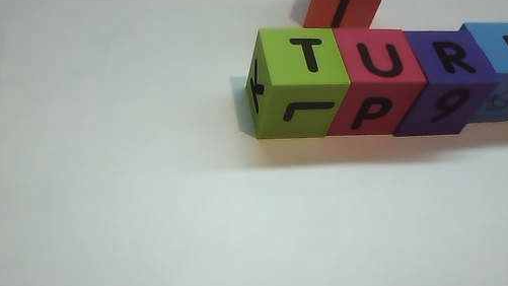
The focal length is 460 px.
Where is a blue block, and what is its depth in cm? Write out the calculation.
Location: (506, 44)
Edges: (497, 23), (497, 120)
Apparent span = 120 − 23 = 97 px
Real span ≈ 6.8 cm
Distance = focal length × real span ÷ apparent span = 460 × 6.8 ÷ 97 = 32.2 cm
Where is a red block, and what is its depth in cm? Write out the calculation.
Location: (384, 69)
Edges: (376, 134), (379, 30)
Apparent span = √((379 − 376)² + (134 − 30)²) = 104 px
Real span ≈ 6.9 cm
Distance = focal length × real span ÷ apparent span = 460 × 6.9 ÷ 104 = 30.5 cm
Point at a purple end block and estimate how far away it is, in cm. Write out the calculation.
Location: (458, 71)
Edges: (447, 31), (447, 133)
Apparent span = 133 − 31 = 102 px
Real span ≈ 6.9 cm
Distance = focal length × real span ÷ apparent span = 460 × 6.9 ÷ 102 = 31.1 cm
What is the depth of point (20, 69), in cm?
32.5
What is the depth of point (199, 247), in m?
0.267
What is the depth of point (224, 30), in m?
0.370
